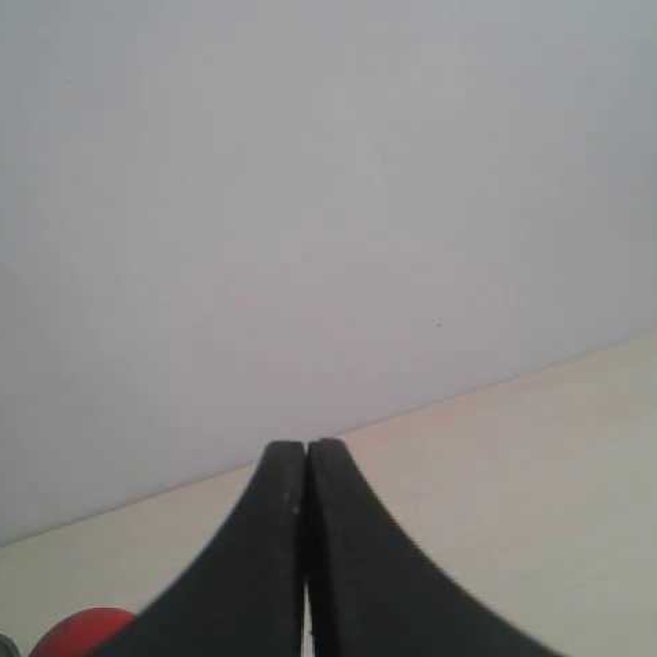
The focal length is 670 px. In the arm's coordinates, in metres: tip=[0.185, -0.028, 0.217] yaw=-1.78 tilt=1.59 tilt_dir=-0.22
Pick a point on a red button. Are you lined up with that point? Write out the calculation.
Red button: at (89, 634)
Going straight down, the gripper lands: below the picture
Gap right in the picture ≈ -0.198 m
Gap up in the picture ≈ 0.221 m
Picture right, in the arm's axes = (cos(yaw), sin(yaw)) = (cos(-1.78), sin(-1.78)) = (-0.208, -0.978)
Picture up, in the arm's axes = (-sin(yaw), cos(yaw)) = (0.978, -0.208)
Move = gap right × picture right + gap up × picture up = -0.198 × (-0.208, -0.978) + 0.221 × (0.978, -0.208) = (0.257, 0.148) m
Goal = tip + move = (0.185, -0.028) + (0.257, 0.148) = (0.442, 0.120) m
Length of the move = √(0.257² + 0.148²) = 0.297 m
Lined up (within 0.02 m)? 0.297 ≥ 0.02, so no
